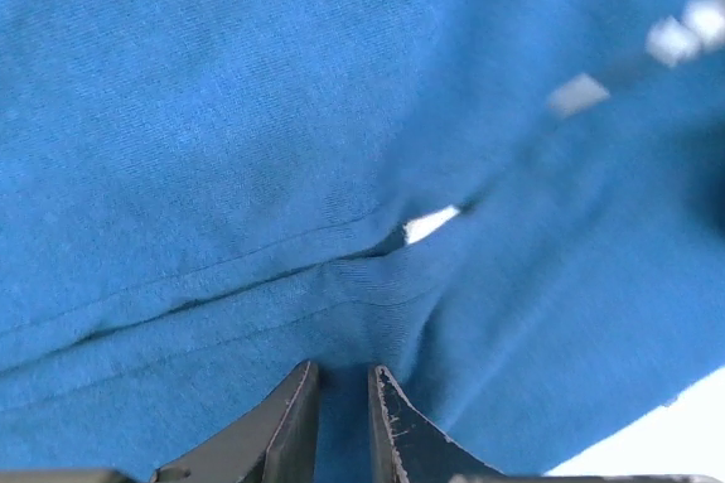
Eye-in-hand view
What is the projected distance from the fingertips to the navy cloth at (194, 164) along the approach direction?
2.6 cm
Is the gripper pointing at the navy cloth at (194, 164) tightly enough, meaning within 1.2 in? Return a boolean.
false
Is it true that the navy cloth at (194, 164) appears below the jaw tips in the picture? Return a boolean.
false
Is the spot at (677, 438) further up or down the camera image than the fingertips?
down
